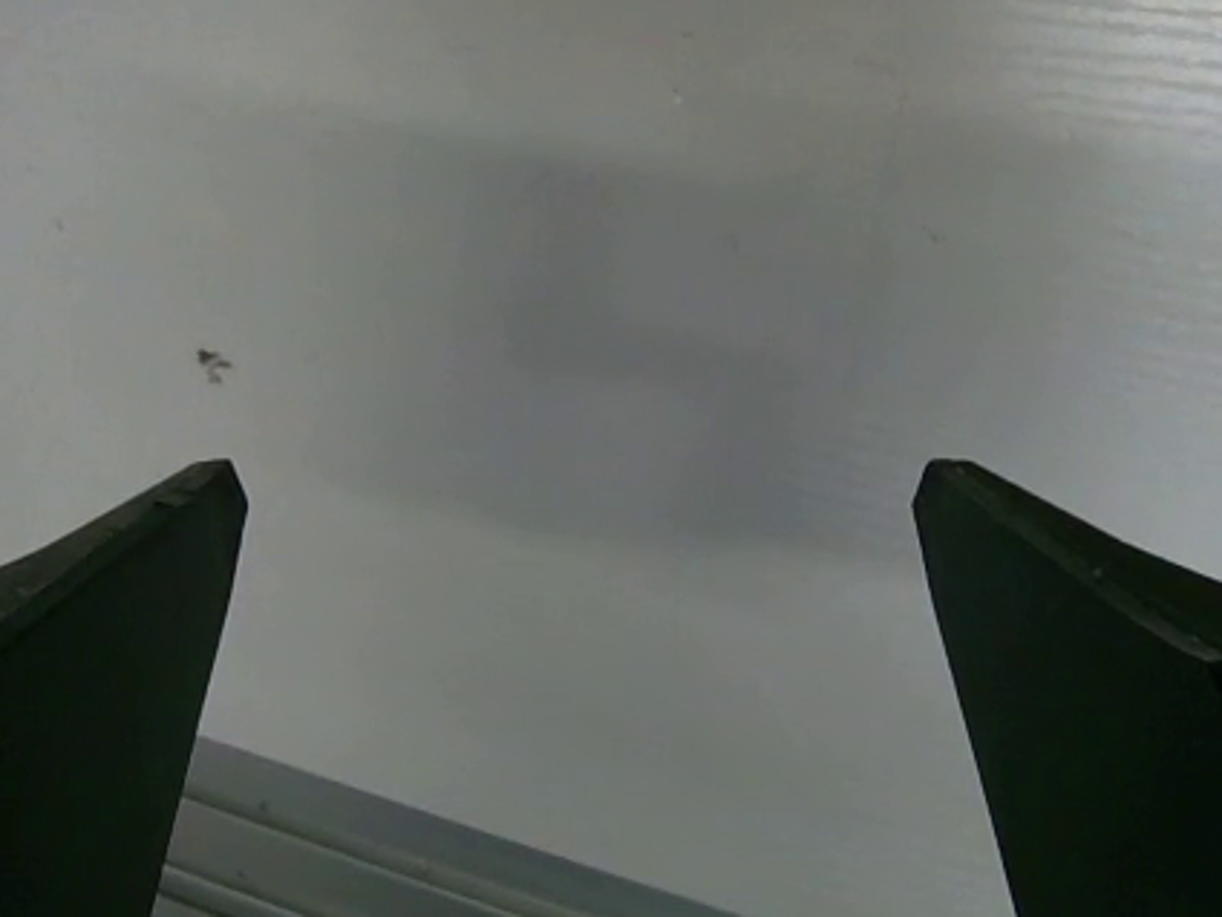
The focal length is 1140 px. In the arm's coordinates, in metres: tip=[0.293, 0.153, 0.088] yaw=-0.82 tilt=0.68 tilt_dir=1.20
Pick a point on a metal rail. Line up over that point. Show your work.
Metal rail: at (520, 878)
Spot straight below the gripper: (730, 313)
Offset right in the image ≈ -0.051 m
Offset up in the image ≈ -0.153 m
Image right, in the arm's axes = (cos(yaw), sin(yaw)) = (cos(-0.82), sin(-0.82)) = (0.682, -0.731)
Image up, in the arm's axes = (-sin(yaw), cos(yaw)) = (0.731, 0.682)
Move = offset right * image right + offset up * image up = -0.051 * (0.682, -0.731) + (-0.153) * (0.731, 0.682) = (-0.147, -0.067) m
New position = tip + move = (0.293, 0.153) + (-0.147, -0.067) = (0.146, 0.086) m
Distance to move = sqrt((-0.147)^2 + (-0.067)^2) = 0.162 m
Lined up before the move (within 0.02 m)? 0.162 >= 0.02, so no
